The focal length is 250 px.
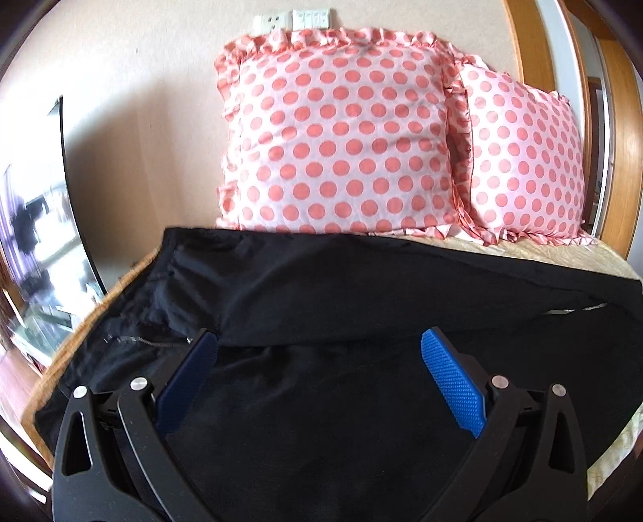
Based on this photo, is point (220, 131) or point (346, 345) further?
point (220, 131)

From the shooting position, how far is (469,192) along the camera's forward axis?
0.428 metres

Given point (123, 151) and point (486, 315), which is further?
point (123, 151)

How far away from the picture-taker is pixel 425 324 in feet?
0.659

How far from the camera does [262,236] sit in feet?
1.287

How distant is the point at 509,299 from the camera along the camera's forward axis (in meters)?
0.204

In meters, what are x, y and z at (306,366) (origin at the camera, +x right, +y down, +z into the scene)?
(-0.012, 0.085, 0.191)

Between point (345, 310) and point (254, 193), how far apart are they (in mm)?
280

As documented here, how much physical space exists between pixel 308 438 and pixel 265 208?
1.182 feet

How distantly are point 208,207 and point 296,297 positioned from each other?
1.421ft

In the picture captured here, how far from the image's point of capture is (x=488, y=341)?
17.8 cm

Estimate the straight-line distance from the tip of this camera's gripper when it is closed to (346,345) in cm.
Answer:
9.0

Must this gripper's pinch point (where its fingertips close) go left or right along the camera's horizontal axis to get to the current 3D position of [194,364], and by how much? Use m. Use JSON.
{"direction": "left", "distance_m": 0.050}

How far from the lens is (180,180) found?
523 millimetres

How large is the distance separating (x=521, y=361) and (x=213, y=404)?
26.0 cm

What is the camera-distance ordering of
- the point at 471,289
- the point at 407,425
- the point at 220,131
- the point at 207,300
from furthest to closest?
1. the point at 220,131
2. the point at 207,300
3. the point at 471,289
4. the point at 407,425

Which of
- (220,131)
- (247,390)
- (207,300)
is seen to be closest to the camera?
(247,390)

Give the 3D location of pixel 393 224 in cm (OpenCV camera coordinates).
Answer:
(12.4, -6.5, 40.4)

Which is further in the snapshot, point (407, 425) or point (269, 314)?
point (269, 314)

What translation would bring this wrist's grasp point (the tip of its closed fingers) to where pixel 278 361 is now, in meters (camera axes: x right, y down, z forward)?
(-0.035, 0.050, 0.065)

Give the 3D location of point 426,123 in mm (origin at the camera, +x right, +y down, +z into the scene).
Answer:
(187, -246, 359)

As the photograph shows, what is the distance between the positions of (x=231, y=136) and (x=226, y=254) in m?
0.275

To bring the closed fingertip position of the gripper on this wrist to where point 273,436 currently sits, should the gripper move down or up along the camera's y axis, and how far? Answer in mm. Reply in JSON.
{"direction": "down", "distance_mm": 81}

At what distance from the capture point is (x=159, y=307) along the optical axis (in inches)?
10.11

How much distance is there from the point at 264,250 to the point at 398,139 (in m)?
0.287

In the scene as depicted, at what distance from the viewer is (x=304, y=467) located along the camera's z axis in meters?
0.113

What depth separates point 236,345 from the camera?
8.13 inches
